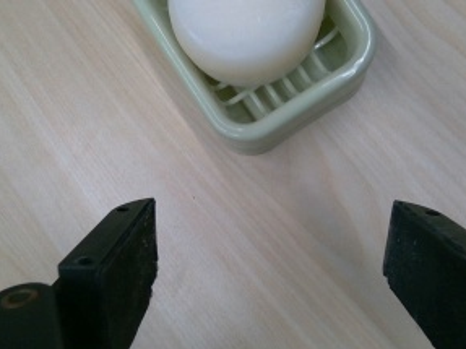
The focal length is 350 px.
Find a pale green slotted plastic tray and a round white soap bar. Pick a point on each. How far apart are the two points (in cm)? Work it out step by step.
Pale green slotted plastic tray: at (255, 116), depth ≈ 17.3 cm
Round white soap bar: at (245, 38), depth ≈ 13.8 cm
Difference in the image plane ≈ 2.4 cm
Depth difference = 17.3 - 13.8 = 3.5 cm
Straight-line distance = √(difference in the image plane² + depth difference²) = √(2.4² + 3.5²) = 4.2 cm
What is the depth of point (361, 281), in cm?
18.1
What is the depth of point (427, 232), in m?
0.081
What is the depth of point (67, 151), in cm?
20.4
